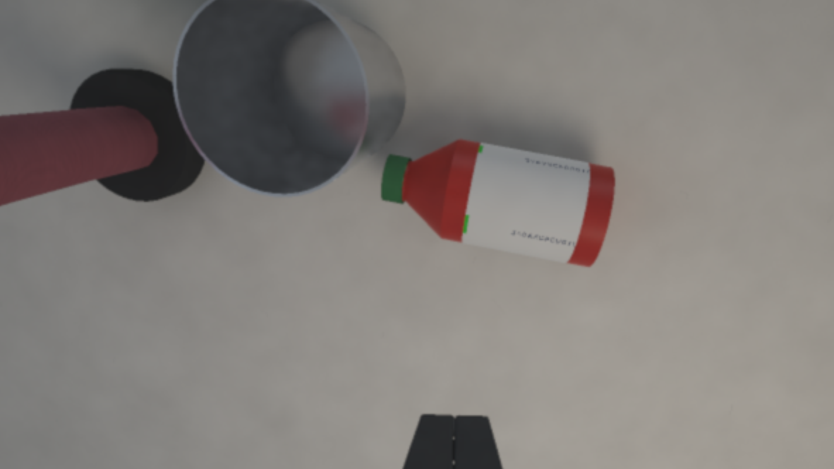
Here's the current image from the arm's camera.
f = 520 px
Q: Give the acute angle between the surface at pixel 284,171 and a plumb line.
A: around 2 deg
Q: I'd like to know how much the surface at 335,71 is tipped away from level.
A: around 0 deg
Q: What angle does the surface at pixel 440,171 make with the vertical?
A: around 44 deg
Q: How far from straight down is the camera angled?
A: around 19 deg
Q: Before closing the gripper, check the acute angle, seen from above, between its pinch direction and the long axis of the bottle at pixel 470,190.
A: around 8 deg
